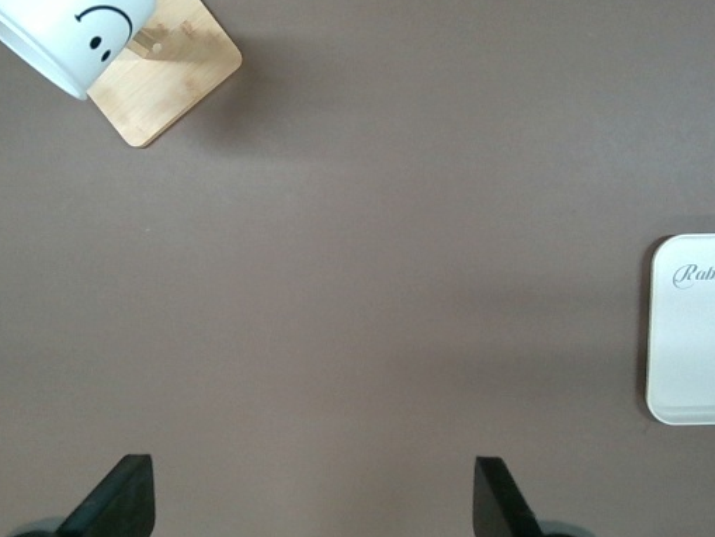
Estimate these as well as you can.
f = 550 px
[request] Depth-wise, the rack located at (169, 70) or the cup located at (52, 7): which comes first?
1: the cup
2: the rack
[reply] 1
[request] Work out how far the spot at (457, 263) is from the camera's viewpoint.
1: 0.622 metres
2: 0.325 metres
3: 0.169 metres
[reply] 1
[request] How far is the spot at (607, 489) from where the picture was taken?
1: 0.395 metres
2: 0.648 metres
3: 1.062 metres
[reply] 2
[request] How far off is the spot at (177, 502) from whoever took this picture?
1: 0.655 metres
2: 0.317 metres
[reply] 1
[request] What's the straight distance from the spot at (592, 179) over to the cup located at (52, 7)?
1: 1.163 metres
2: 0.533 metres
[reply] 2
